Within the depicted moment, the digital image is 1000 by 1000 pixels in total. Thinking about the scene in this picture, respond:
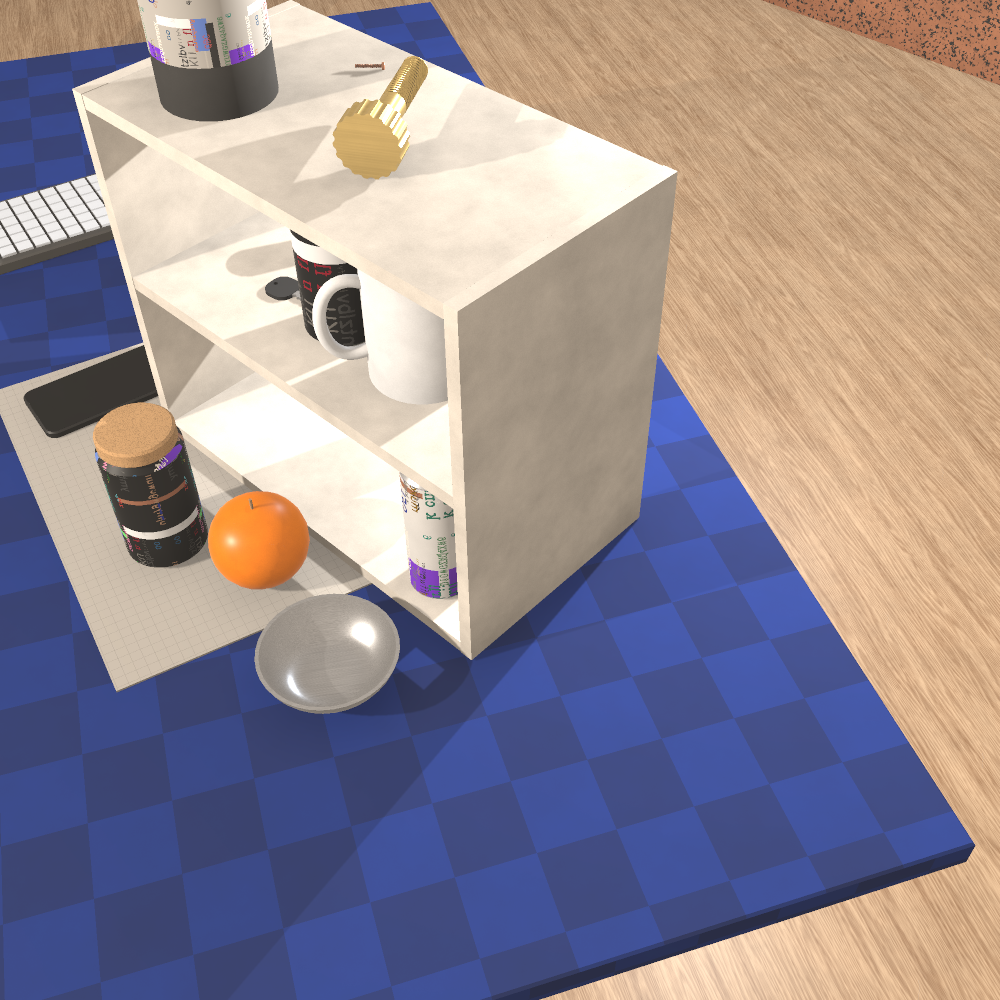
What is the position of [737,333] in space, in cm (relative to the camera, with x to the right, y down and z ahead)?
(46.3, -32.5, 232.1)

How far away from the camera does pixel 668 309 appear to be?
2.376 meters

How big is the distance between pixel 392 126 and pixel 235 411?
17.18 inches

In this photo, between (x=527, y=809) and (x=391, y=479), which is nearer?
(x=527, y=809)

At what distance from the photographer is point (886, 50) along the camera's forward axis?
315.7cm

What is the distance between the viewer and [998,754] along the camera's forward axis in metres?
1.660

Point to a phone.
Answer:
[92, 393]

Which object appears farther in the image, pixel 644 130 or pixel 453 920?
pixel 644 130

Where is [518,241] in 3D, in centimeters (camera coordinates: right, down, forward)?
(1.2, -16.3, 75.1)

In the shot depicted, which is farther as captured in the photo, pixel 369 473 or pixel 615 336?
pixel 369 473

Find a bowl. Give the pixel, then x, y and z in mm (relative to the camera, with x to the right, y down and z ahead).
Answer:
(327, 653), at (-138, 122, 949)

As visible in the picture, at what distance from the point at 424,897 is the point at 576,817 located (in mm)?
122

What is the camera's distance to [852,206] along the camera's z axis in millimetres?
2633

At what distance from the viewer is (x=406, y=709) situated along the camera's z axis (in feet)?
3.007

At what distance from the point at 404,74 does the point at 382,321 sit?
17.3cm

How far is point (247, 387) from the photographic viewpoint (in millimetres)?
1162

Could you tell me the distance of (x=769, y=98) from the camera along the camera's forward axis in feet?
9.773

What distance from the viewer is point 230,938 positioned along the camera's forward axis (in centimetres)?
79.1

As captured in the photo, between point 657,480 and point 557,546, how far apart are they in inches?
6.72
